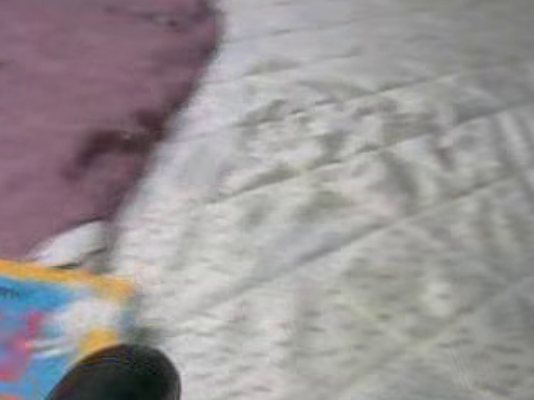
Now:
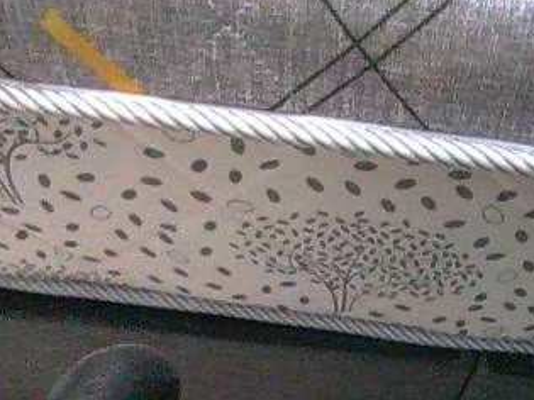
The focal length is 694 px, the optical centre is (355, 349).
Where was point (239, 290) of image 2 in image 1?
out of view
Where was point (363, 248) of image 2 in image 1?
out of view
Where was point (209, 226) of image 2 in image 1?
out of view
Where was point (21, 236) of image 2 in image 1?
out of view
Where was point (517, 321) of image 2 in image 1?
out of view
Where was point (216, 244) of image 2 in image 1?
out of view
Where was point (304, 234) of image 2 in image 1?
out of view
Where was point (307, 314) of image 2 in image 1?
out of view
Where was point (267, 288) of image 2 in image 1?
out of view
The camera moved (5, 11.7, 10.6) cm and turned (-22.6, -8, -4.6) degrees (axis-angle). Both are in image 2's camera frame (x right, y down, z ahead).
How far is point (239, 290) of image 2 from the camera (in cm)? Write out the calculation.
Same point in image 1: out of view, so can't triangulate
Depth ≈ 33.6 cm
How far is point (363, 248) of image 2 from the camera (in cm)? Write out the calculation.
Same point in image 1: out of view, so can't triangulate
Depth ≈ 29.0 cm
